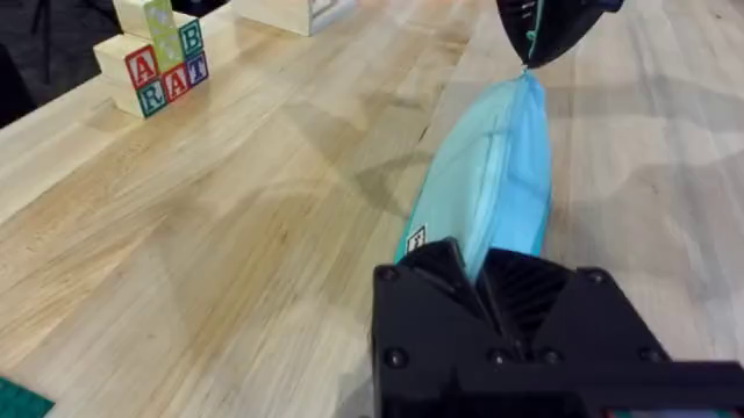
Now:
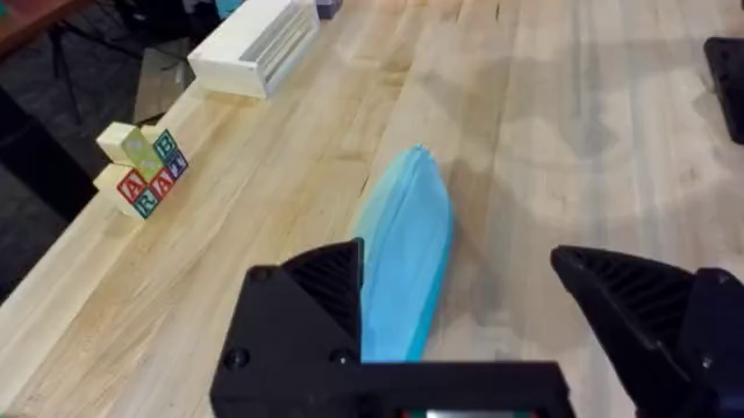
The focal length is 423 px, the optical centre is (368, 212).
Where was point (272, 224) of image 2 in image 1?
[310, 151]
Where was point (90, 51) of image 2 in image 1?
[77, 17]
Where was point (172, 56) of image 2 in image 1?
hidden
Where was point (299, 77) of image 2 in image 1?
[346, 25]
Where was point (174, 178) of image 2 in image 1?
[190, 84]
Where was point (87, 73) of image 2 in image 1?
[69, 37]
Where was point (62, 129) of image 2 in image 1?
[26, 84]
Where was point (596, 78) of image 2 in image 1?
[665, 88]
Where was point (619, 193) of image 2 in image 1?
[712, 191]
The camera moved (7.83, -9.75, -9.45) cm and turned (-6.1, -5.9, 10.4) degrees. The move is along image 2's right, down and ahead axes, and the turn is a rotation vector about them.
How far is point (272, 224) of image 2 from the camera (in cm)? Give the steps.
Same point in image 1: (310, 151)
Lens distortion: small
With the camera's turn undone = (310, 151) rotated by (6.1, 5.9, -10.4) degrees = (339, 113)
Parallax in y = 113 - 224 = -111 px
Pixels from centre = 113 - 212 = -99 px
Depth = (focal length × move down - pixels from centre × move ahead) / parallax = (423 × (-9.75) - (-99) × (-9.45)) / (-111) = (-4124.25 - 935.55) / (-111) = -5059.8 / (-111) = 45.6 cm
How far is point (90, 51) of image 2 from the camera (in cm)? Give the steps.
Same point in image 1: (77, 17)
Lens distortion: small
With the camera's turn undone = (77, 17) rotated by (6.1, 5.9, -10.4) degrees = (92, 27)
Parallax in y = 27 - 51 = -24 px
Pixels from centre = 27 - 212 = -185 px
Depth = (focal length × move down - pixels from centre × move ahead) / parallax = (423 × (-9.75) - (-185) × (-9.45)) / (-24) = (-4124.25 - 1748.25) / (-24) = -5872.5 / (-24) = 244.7 cm
